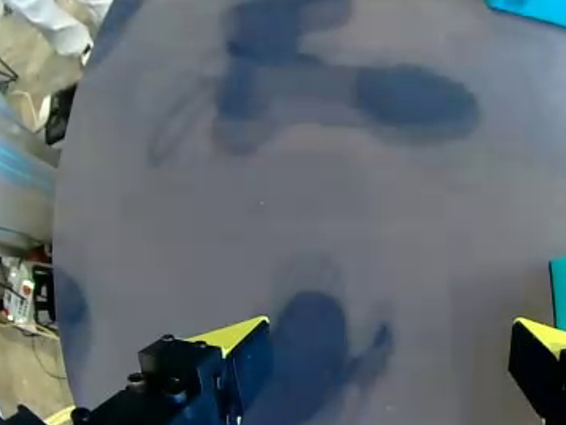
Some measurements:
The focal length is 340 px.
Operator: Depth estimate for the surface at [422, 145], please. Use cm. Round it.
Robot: 35cm
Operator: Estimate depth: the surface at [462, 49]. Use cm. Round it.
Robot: 37cm
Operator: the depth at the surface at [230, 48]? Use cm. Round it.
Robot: 40cm
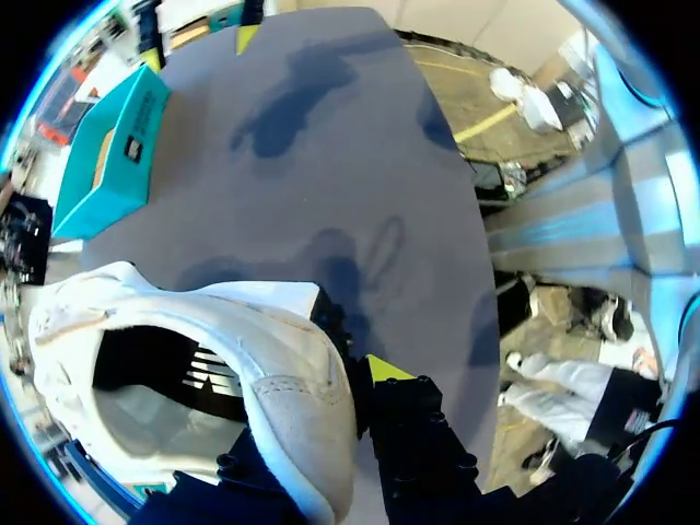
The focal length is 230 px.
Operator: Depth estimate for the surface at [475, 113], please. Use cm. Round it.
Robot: 125cm
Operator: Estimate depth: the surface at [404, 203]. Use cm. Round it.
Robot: 36cm
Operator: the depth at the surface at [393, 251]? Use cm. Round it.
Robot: 36cm
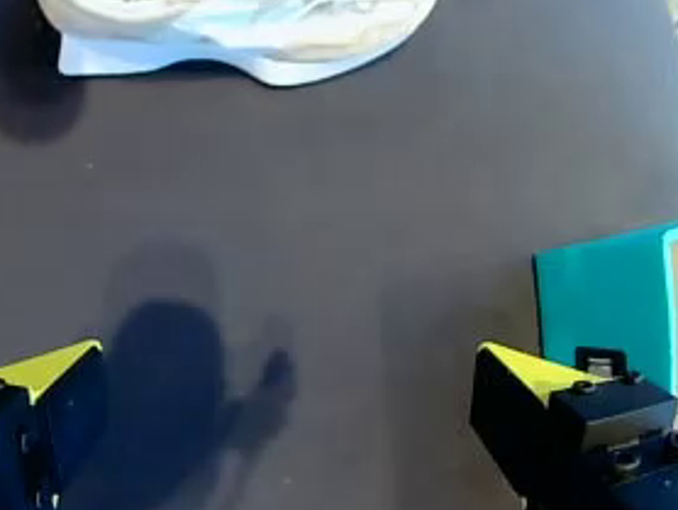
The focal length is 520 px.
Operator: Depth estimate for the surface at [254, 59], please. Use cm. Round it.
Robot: 32cm
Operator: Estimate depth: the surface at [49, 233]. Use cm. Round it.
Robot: 30cm
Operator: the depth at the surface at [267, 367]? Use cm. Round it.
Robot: 35cm
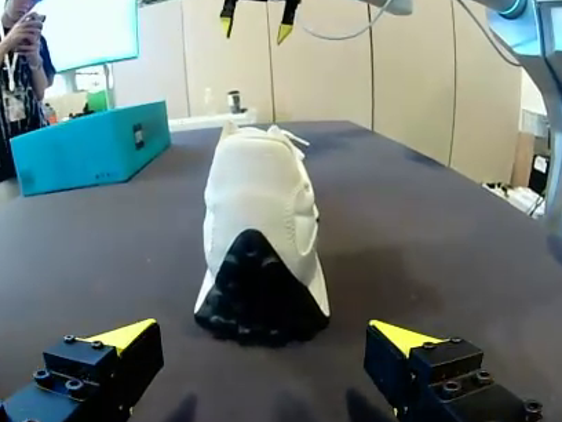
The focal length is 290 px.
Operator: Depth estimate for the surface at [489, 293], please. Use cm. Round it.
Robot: 19cm
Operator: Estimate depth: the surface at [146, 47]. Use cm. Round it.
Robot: 215cm
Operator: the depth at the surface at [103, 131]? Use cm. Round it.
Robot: 45cm
